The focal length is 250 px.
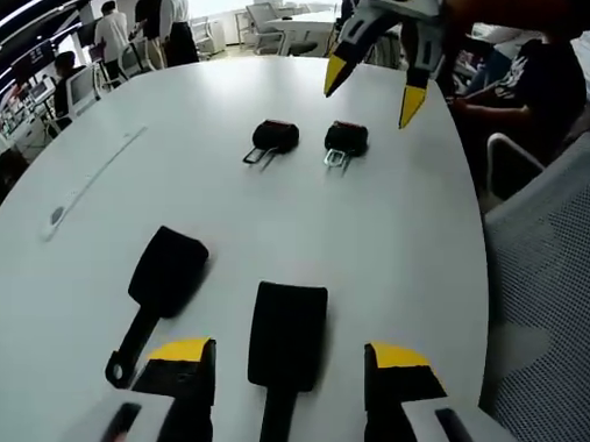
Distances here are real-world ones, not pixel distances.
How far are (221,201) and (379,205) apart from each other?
6.62 inches

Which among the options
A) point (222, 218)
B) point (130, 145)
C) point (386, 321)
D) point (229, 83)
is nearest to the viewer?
point (386, 321)

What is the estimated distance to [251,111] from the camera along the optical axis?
0.386 meters

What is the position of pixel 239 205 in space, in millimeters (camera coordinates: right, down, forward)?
(-58, -17, 255)

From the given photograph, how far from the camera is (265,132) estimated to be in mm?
298

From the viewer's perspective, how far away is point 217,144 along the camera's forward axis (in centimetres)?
32.9

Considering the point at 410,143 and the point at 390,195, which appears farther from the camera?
the point at 410,143

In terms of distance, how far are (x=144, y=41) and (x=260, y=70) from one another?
3.126 m

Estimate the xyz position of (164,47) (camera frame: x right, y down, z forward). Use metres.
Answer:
(-1.656, -2.270, 2.276)

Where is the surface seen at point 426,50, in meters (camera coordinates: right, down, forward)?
(0.131, -0.169, 0.175)

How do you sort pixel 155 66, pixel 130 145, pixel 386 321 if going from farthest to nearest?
pixel 155 66
pixel 130 145
pixel 386 321

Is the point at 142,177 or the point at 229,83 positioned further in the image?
the point at 229,83

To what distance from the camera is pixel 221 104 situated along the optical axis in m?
0.418

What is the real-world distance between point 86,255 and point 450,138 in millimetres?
549

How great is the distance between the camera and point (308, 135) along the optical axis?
0.329 m

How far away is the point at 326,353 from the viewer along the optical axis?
163mm

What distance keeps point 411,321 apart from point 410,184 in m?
0.161

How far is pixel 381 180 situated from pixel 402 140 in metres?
0.105

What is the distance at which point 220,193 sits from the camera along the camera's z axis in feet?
0.876

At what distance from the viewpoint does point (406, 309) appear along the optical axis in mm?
179

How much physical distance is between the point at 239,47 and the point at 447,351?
5.138 meters

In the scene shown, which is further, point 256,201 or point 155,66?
point 155,66

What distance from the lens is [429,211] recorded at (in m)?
0.241
